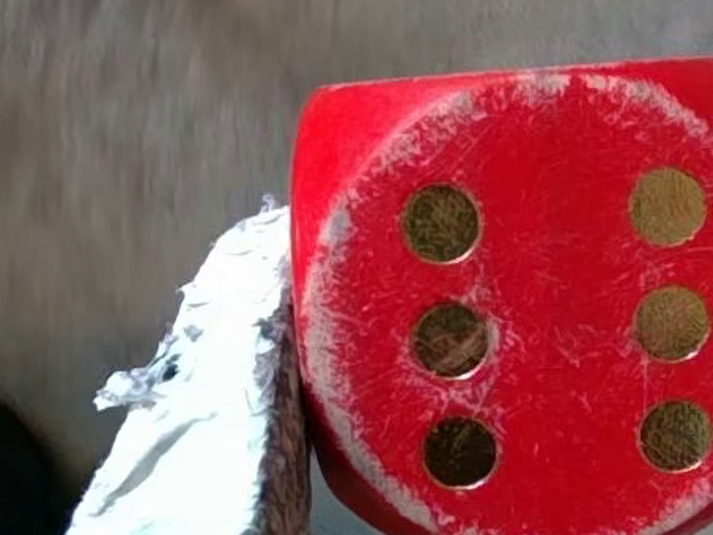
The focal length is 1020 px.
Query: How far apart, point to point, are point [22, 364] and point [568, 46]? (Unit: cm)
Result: 32.9 cm
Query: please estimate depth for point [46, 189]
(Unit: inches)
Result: 19.8 in
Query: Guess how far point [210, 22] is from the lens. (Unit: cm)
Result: 45.4 cm
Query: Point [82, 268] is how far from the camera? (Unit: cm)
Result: 52.2 cm
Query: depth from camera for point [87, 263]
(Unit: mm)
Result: 519 mm
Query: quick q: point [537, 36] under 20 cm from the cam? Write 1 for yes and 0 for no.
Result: 0
